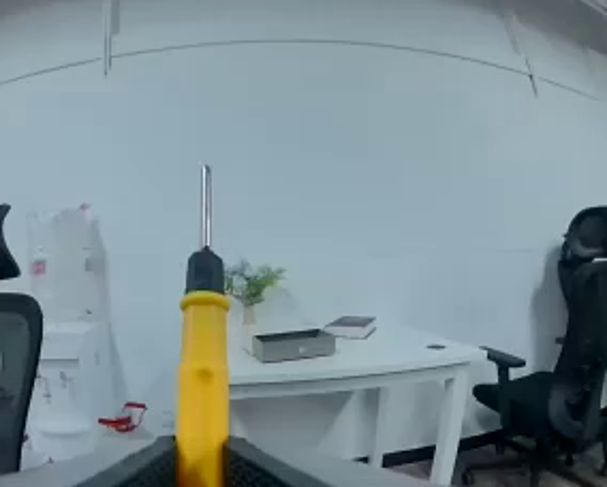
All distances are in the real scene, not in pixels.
Question: How distant is the spot at (214, 174) from the spot at (142, 16)? Roughly is fine. Spell it out.
Answer: one hundred four centimetres

Question: Along the viewing direction, how far away is the spot at (449, 60)? Roughly is fine. Spell it out.
Answer: one hundred eighty-two centimetres

Question: Where along the depth axis is the spot at (26, 317), counting from the camera? Roughly is fine. Spell it out.
Answer: forty-three centimetres

